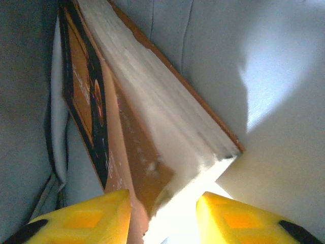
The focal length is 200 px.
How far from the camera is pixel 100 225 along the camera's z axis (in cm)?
6.2

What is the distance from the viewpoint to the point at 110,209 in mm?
72

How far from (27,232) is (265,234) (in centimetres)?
7.0

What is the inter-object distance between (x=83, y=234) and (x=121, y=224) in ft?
0.073

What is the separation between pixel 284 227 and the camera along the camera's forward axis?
0.200 ft

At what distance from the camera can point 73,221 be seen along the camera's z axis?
2.69 inches

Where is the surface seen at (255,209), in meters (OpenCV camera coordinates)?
(0.033, 0.031, 0.071)

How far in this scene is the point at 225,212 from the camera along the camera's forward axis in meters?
0.070

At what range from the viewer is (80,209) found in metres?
0.072

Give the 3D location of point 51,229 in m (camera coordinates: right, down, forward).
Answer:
(-0.033, 0.032, 0.059)

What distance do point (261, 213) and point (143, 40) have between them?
103 millimetres

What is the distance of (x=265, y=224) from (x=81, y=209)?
6.3cm

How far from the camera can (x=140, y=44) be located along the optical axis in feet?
0.378

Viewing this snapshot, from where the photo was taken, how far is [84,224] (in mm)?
73

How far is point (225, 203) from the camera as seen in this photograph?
0.076 meters

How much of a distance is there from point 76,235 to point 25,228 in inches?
0.65

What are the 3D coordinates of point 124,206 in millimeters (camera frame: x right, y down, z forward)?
(-16, 34, 83)
